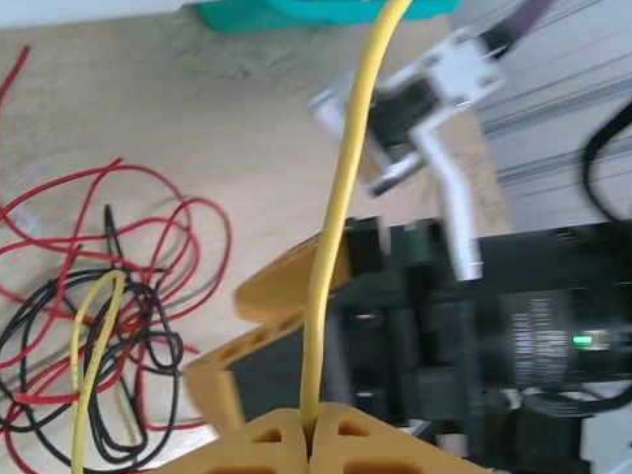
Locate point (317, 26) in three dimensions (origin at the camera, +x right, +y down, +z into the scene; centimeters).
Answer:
(0.1, -20.8, 50.3)

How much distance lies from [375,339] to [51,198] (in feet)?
0.835

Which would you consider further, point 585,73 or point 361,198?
point 585,73

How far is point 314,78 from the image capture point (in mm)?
490

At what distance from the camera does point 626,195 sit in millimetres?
662

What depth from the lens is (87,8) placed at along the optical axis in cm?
24.0

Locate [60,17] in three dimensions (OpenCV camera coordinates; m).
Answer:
(-0.119, -0.102, 0.232)

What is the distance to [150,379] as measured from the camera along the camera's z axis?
0.341m

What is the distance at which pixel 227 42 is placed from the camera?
426mm

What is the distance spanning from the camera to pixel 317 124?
48.2 cm

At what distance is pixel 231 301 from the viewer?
391mm

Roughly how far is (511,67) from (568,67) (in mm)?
74

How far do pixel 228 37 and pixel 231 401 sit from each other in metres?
0.356

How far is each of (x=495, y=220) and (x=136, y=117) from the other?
0.492 m

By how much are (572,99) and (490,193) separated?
0.159 m

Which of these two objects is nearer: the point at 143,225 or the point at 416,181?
the point at 143,225

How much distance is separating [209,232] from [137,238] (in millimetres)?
57

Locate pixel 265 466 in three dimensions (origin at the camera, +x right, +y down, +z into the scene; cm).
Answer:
(-0.7, 3.2, 7.0)

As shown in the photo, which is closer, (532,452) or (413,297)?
(413,297)

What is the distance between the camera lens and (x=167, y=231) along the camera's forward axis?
362mm

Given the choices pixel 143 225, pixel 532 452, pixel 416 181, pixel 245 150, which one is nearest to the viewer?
pixel 143 225

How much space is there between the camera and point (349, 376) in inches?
5.89

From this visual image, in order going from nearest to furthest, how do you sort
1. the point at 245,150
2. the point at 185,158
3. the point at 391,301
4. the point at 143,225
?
the point at 391,301 < the point at 143,225 < the point at 185,158 < the point at 245,150
